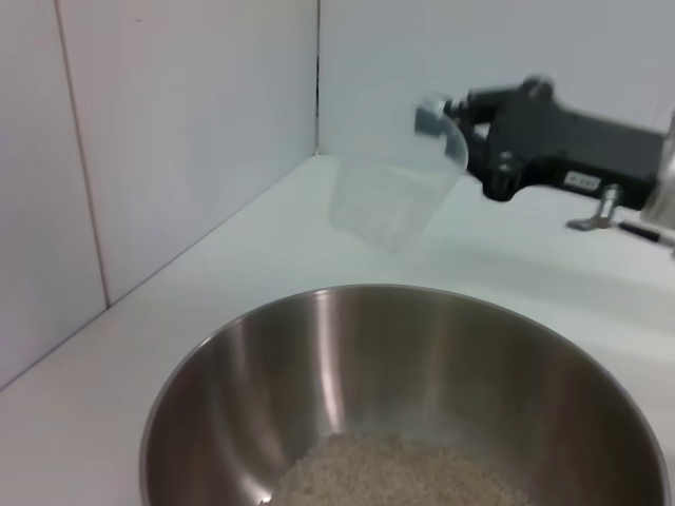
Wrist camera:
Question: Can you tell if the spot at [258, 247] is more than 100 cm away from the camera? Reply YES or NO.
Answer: NO

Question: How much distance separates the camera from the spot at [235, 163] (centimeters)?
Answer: 65 cm

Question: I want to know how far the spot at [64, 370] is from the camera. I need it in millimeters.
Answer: 449 mm

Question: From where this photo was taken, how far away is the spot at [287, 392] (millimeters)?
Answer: 379 mm

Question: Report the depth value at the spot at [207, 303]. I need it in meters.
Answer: 0.53 m

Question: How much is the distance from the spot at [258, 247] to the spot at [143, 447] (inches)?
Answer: 14 in

